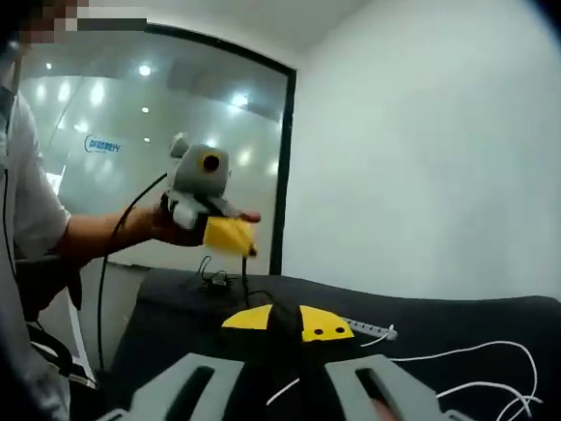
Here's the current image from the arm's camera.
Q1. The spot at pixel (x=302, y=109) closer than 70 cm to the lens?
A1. No

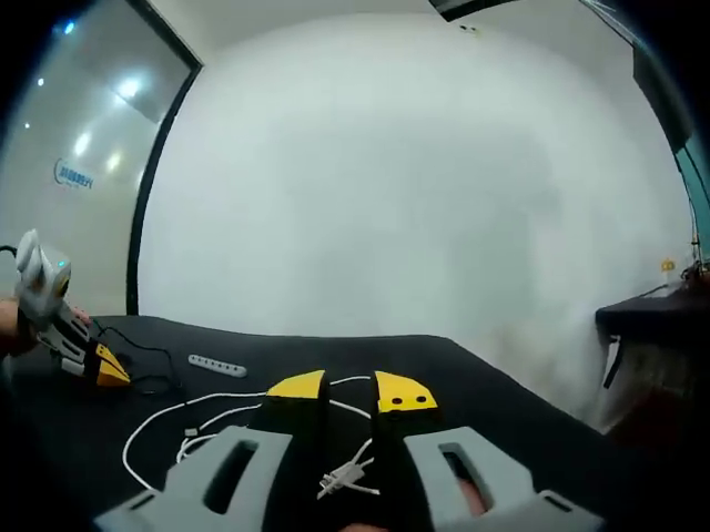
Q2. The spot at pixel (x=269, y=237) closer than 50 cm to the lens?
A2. No

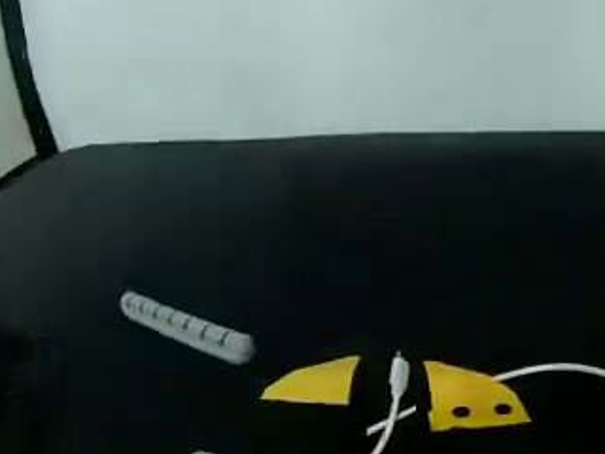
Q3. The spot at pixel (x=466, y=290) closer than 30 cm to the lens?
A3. Yes

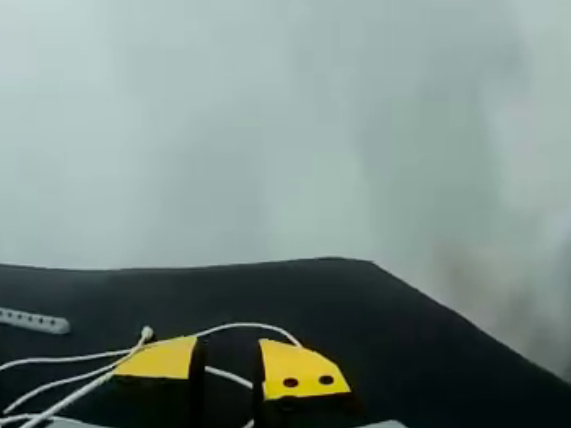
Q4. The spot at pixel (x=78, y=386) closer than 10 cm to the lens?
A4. No

